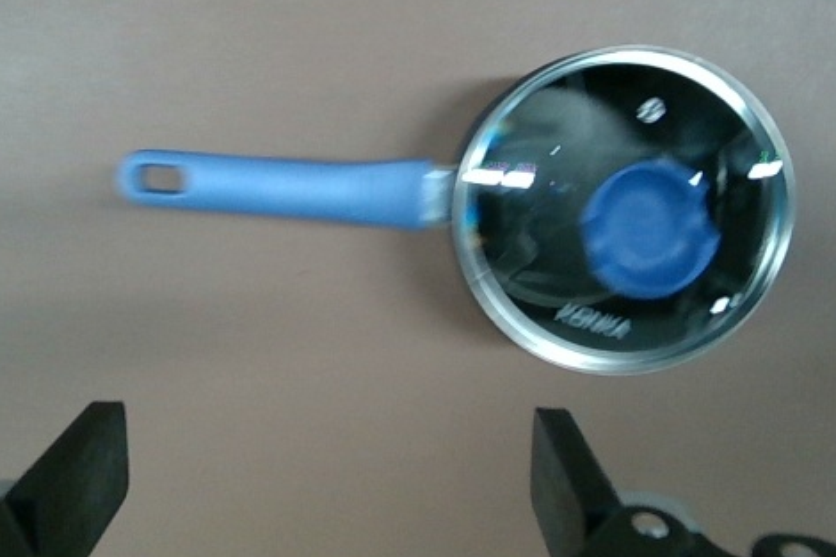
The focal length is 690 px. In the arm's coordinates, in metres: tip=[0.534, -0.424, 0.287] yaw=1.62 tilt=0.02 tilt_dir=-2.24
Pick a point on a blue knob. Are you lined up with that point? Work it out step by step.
Blue knob: at (650, 239)
Where the gripper would land: (367, 249)
Offset right in the image ~ 0.137 m
Offset up in the image ~ 0.023 m
Image right, in the arm's axes = (cos(yaw), sin(yaw)) = (cos(1.62), sin(1.62)) = (-0.049, 0.999)
Image up, in the arm's axes = (-sin(yaw), cos(yaw)) = (-0.999, -0.049)
Move = offset right * image right + offset up * image up = 0.137 * (-0.049, 0.999) + 0.023 * (-0.999, -0.049) = (-0.030, 0.136) m
New position = tip + move = (0.534, -0.424) + (-0.030, 0.136) = (0.504, -0.288) m
Length of the move = sqrt((-0.030)**2 + 0.136**2) = 0.139 m
Lined up (within 0.02 m)? 0.139 >= 0.02, so no
